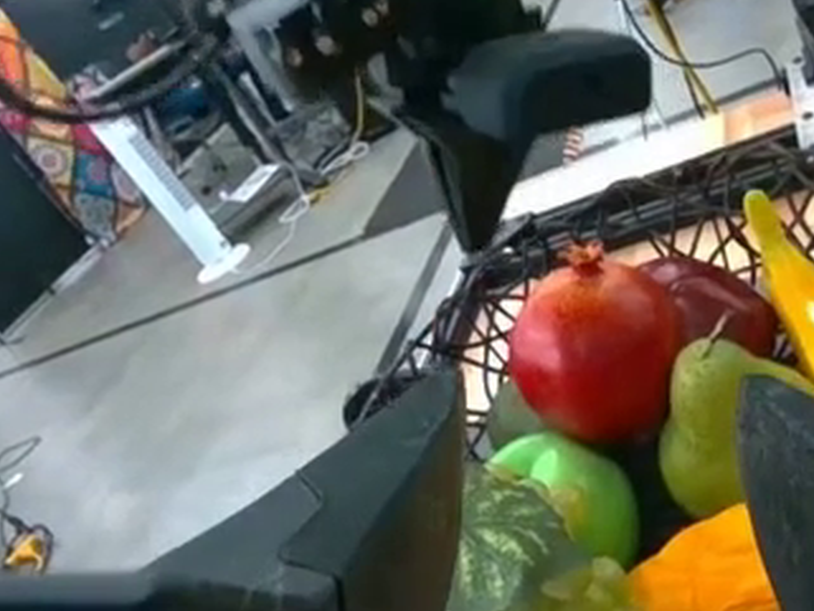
> Are my fingertips within 51 centimeters of the pear at pixel (711, 422)?
Yes.
